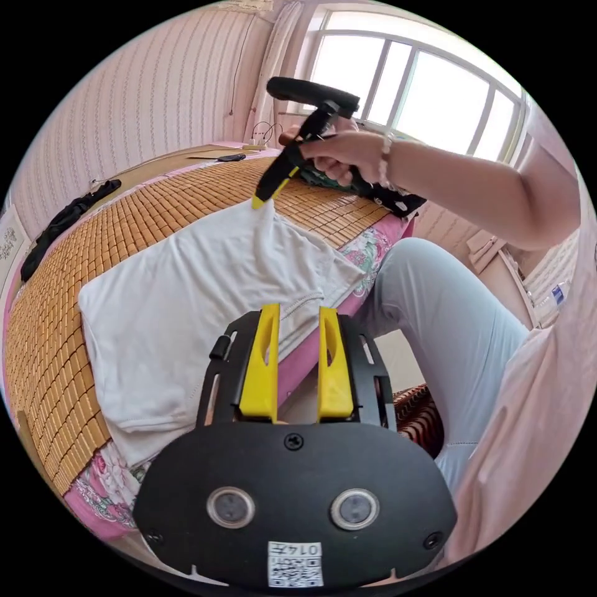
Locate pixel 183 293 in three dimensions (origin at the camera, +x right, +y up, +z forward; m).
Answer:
(-0.165, 0.015, 0.212)

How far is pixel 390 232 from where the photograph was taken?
469 mm

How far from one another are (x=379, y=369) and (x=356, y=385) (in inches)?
0.65

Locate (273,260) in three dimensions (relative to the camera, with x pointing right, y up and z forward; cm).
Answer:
(-4.6, 7.1, 27.7)

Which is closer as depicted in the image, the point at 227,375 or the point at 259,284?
the point at 227,375

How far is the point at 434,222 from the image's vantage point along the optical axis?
1008 mm

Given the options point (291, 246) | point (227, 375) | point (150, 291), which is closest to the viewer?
point (227, 375)

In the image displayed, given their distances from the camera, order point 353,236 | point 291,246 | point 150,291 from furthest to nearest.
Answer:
point 353,236
point 291,246
point 150,291

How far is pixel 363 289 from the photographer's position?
1.096 ft

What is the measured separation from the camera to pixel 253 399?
0.063 metres

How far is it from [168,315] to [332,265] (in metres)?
0.267

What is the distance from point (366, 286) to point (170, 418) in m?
0.375

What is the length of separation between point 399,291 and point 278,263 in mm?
220

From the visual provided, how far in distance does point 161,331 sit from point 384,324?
420mm

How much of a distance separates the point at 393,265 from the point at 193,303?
0.348 metres

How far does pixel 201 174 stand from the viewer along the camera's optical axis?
1.729ft

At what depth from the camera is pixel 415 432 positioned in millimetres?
178

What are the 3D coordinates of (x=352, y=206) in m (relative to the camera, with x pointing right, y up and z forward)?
(0.167, 0.317, 0.507)

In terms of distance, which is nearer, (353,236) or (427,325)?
(427,325)

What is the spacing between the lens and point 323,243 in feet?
1.001

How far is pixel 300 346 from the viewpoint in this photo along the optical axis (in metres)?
0.227

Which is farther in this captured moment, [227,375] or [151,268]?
[151,268]

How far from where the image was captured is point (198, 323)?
0.195 meters
